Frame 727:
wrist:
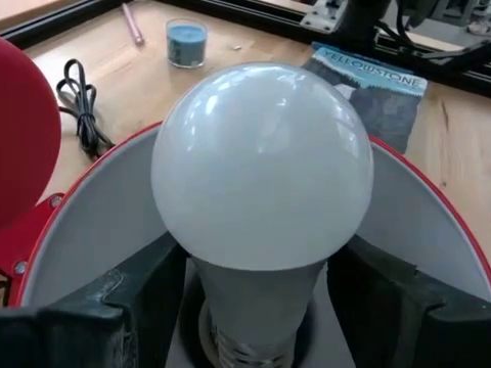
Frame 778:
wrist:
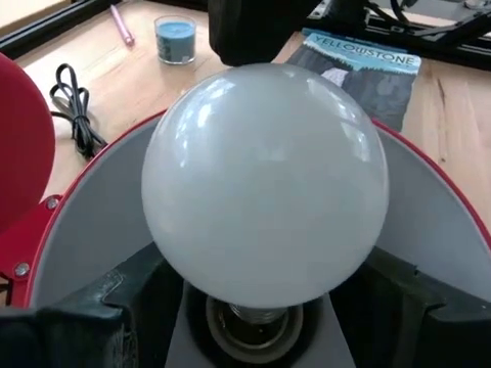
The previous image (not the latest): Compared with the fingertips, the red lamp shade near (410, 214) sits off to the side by 5.5 cm to the right.
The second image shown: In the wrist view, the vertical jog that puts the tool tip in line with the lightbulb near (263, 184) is 3.3 cm up.
